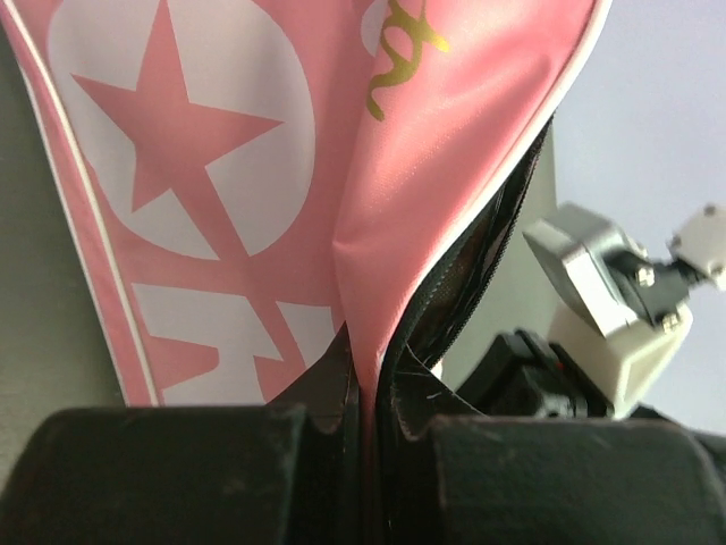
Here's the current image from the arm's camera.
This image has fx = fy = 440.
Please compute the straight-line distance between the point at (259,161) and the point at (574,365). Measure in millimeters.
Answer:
The distance is about 156 millimeters.
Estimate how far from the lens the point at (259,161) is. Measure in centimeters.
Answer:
The depth is 19.0 centimeters.
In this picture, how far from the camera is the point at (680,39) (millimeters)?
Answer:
I'd estimate 576 millimeters.
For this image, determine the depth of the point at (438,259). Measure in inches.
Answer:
It's about 3.7 inches away.
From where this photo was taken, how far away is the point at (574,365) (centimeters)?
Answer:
Approximately 17.8 centimeters.
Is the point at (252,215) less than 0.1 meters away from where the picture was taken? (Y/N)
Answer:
N
